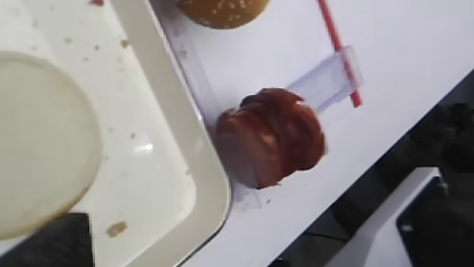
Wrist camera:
sideways offset of the red strip at pixel (336,40) from fingertips	Right by 6.4 cm
the red strip at pixel (336,40) distance from lens	48.2 cm
